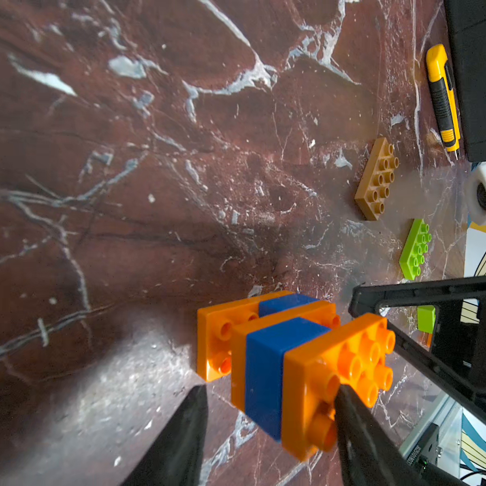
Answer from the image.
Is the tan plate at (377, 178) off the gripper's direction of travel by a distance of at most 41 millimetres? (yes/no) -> No
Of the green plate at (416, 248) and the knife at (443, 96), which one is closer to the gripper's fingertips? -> The green plate
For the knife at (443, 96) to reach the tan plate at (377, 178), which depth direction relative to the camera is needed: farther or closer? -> Closer
